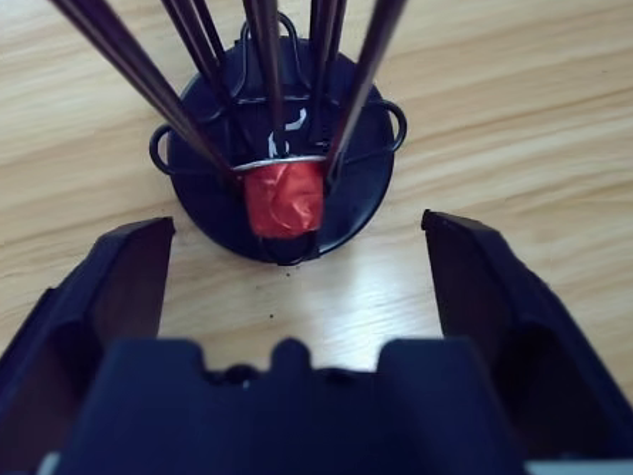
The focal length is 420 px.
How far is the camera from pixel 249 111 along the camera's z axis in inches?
7.98

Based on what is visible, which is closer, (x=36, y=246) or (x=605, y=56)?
(x=36, y=246)

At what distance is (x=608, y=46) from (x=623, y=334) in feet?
0.48

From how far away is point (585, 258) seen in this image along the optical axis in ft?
0.72

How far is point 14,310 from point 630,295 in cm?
30.9

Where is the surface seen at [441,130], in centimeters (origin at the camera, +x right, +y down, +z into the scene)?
(6.3, -5.4, 21.8)

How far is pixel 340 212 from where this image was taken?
0.680 ft

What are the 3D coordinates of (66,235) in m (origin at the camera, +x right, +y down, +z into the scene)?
(-0.126, -0.001, 0.205)

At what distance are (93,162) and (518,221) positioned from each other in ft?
0.71

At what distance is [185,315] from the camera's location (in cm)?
20.7

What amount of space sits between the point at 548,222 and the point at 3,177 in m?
0.28

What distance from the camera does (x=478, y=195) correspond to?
0.22 meters

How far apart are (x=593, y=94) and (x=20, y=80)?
0.29 metres

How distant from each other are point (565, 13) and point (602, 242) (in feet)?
0.39

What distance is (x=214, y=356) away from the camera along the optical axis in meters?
0.21

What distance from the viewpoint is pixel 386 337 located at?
213mm

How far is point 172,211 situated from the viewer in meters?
0.21

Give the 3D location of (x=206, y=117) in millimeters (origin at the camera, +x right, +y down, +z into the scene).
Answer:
(-53, -58, 200)

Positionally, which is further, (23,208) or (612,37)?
(612,37)

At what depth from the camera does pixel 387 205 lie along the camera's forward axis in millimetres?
215
